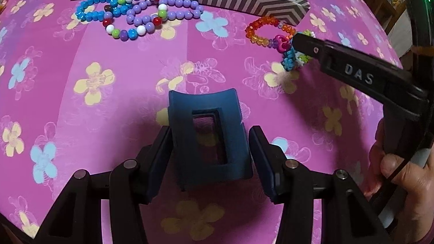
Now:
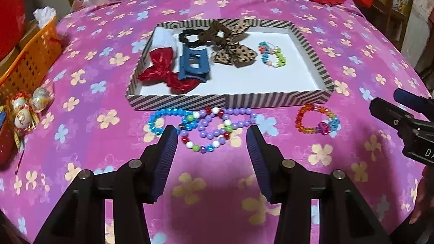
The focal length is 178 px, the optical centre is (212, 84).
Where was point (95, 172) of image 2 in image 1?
[13, 68]
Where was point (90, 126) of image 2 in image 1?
[25, 21]
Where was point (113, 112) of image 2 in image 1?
[51, 5]
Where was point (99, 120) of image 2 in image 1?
[35, 15]
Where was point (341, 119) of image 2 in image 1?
hidden
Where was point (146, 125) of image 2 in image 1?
[75, 12]
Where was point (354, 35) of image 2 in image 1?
out of view
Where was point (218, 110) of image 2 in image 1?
out of view
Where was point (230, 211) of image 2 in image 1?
[137, 123]
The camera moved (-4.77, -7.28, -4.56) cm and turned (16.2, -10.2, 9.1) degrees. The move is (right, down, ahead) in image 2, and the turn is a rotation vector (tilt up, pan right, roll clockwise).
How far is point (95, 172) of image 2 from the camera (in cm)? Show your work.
Match in image 1: (13, 68)
Lens distortion: too large to triangulate
Depth by eye: about 18.9 cm
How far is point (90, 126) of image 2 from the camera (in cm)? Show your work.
Match in image 1: (25, 21)
Lens distortion: too large to triangulate
Depth by eye: about 24.3 cm
